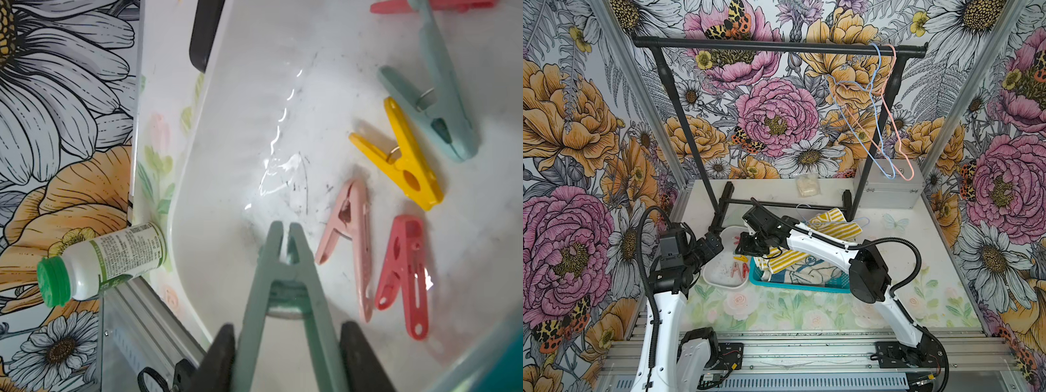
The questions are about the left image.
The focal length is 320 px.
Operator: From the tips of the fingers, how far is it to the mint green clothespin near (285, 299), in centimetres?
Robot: 1.0 centimetres
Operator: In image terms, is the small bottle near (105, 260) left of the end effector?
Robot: yes
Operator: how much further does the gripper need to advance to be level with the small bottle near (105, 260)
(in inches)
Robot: 6.5 inches
